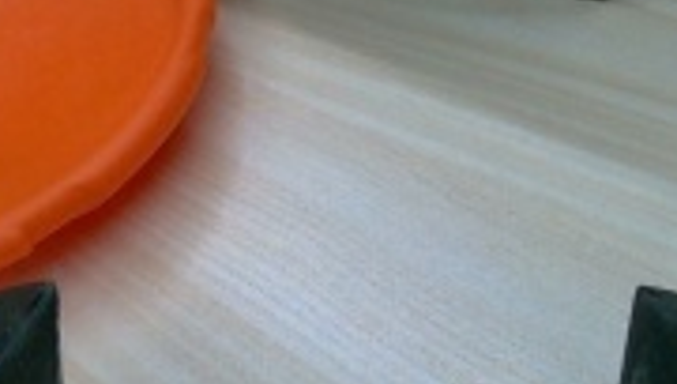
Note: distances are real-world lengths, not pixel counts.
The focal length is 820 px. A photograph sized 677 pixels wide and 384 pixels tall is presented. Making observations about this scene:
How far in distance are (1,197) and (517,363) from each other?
120 millimetres

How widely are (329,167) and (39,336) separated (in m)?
0.10

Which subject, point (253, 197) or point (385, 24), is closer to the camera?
point (253, 197)

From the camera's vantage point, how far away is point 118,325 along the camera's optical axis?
6.39 inches

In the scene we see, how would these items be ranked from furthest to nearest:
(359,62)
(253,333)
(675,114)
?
(359,62), (675,114), (253,333)

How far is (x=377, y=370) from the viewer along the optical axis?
14.8cm

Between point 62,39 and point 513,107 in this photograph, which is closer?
point 513,107

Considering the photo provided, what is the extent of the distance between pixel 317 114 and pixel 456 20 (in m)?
0.04

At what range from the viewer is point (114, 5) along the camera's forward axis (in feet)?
0.72

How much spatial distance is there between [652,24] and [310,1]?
83 mm

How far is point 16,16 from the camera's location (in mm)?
227

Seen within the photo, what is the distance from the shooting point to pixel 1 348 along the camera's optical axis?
7.4cm

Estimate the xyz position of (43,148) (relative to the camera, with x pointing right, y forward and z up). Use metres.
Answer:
(-0.072, 0.194, 0.010)

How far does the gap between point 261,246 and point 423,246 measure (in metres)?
0.03

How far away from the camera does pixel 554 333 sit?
14.9 cm

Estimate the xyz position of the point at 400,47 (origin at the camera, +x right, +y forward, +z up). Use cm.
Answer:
(1.4, 20.4, 3.4)

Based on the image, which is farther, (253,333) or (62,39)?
(62,39)

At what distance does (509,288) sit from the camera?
0.512ft

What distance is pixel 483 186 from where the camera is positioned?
17.3 cm

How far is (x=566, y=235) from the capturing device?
0.16 m

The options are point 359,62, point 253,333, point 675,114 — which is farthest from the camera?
point 359,62

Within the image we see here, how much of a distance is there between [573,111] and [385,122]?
4.0 centimetres

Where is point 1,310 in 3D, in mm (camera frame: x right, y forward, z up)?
(-36, 83, -13)
